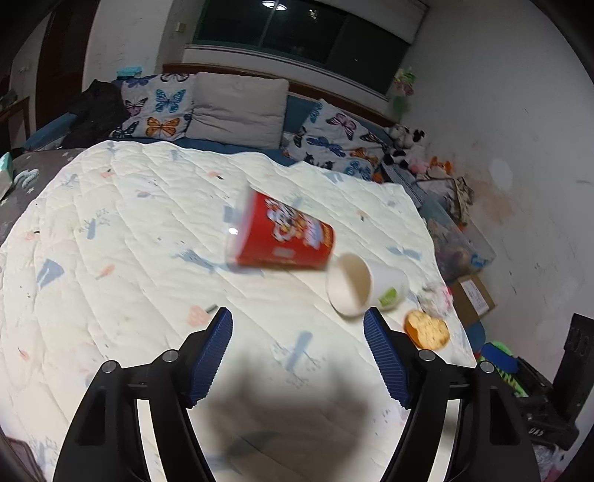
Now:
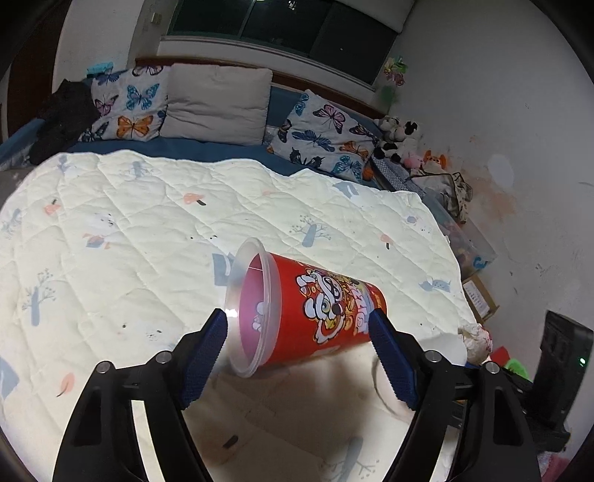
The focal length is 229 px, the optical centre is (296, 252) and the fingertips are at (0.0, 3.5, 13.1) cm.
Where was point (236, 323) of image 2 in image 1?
[234, 237]
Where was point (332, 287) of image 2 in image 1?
[290, 211]
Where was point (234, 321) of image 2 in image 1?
[230, 234]
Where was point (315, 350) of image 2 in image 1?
[275, 246]
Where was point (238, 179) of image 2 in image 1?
[248, 165]
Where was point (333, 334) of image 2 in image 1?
[288, 238]
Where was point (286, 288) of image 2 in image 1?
[257, 201]
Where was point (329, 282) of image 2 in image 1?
[288, 208]
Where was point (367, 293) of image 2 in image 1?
[318, 223]
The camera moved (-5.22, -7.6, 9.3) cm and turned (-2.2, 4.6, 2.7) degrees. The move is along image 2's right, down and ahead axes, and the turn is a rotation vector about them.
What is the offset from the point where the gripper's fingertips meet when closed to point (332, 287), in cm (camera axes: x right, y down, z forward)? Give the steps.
In image 1: (290, 211)
Lens distortion: small
With the camera's turn undone = (290, 211) rotated by (2.2, -4.6, -2.7) degrees = (269, 202)
Parallax in y = 202 - 287 = -85 px
Pixels from centre = 202 - 252 = -50 px
Depth = (focal length · move down - pixels from centre · move ahead) / parallax = (229 · (-7.6) - (-50) · 9.3) / (-85) = (-1740.4 - (-465)) / (-85) = -1275.4 / (-85) = 15.0 cm
Right of the camera = (x - centre x) · depth / focal length = (332 - 296) · 15.0 / 229 = 2.4 cm
Down from the camera = (y - centre y) · depth / focal length = (287 - 252) · 15.0 / 229 = 2.3 cm
From the fingertips = (right, down, depth) - fingertips = (2.4, 2.3, 15.0) - (0.0, 3.5, 13.1) = (2.4, -1.2, 1.9) cm
If I closed now, would that point be between the fingertips? no
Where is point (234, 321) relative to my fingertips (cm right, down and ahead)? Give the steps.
In image 1: (230, 234)
Lens distortion: small
With the camera's turn undone = (230, 234) rotated by (2.2, -4.6, -2.7) degrees = (208, 228)
Parallax in y = 228 - 321 = -93 px
Pixels from centre = 228 - 252 = -24 px
Depth = (focal length · move down - pixels from centre · move ahead) / parallax = (229 · (-7.6) - (-24) · 9.3) / (-93) = (-1740.4 - (-223.2)) / (-93) = -1517.2 / (-93) = 16.3 cm
Right of the camera ≈ -4.7 cm
Down from the camera ≈ 5.2 cm
From the fingertips = (right, down, depth) - fingertips = (-4.7, 5.2, 16.3) - (0.0, 3.5, 13.1) = (-4.7, 1.7, 3.2) cm
If I closed now, would that point be between the fingertips? no
